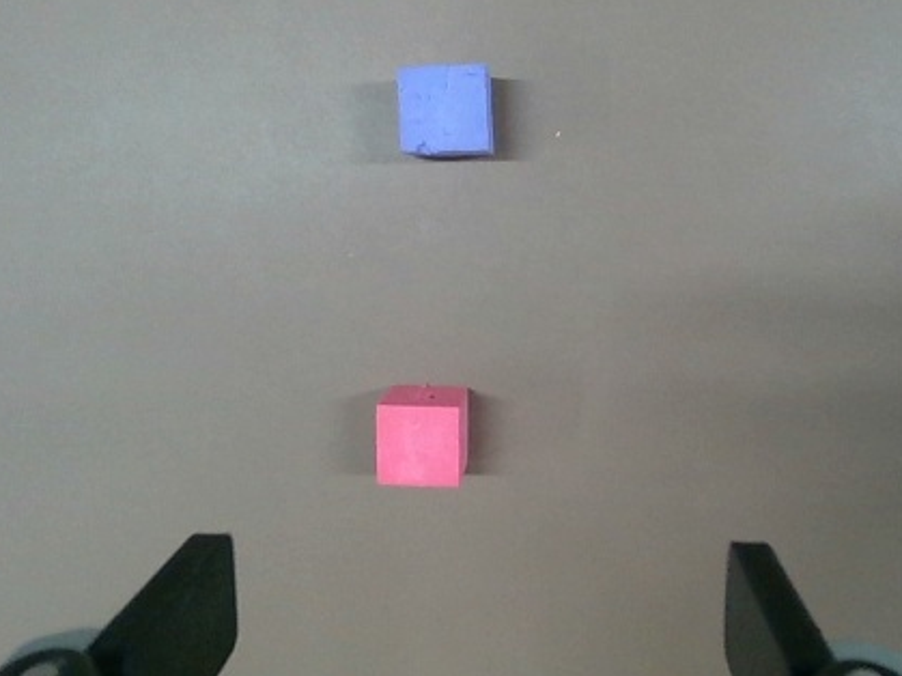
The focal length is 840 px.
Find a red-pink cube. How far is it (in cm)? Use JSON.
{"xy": [420, 438], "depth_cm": 59.4}
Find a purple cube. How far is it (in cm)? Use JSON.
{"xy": [444, 110], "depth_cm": 57.2}
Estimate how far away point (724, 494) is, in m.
0.654
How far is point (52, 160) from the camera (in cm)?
63.7
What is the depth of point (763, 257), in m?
0.636
